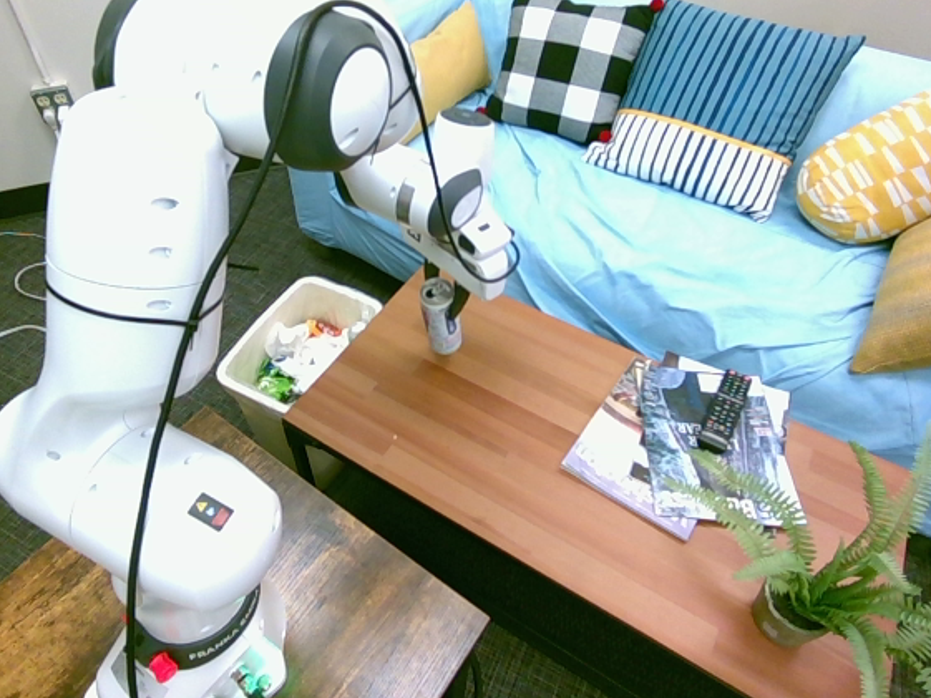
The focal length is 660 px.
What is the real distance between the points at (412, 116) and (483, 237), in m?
0.331
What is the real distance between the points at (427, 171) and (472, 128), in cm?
8.3
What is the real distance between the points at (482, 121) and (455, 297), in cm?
29.4
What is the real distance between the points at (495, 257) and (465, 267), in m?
0.054
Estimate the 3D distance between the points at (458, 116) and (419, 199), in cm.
12.3
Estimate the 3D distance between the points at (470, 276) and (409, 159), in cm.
21.7
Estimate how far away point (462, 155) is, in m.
0.816
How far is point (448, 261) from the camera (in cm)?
98.5
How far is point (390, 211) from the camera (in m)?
0.827
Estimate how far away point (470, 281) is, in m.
0.963
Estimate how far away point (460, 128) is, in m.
0.819
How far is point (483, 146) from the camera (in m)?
0.843
